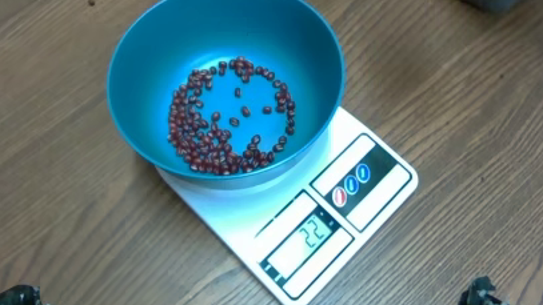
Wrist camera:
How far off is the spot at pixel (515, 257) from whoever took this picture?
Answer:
Maybe 34.1 cm.
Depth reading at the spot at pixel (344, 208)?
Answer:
The camera is 34.3 cm from the spot at pixel (344, 208).
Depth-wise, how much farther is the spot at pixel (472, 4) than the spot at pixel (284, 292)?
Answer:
by 13.6 cm
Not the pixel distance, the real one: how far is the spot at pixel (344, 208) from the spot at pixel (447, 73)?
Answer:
My estimate is 17.8 cm.
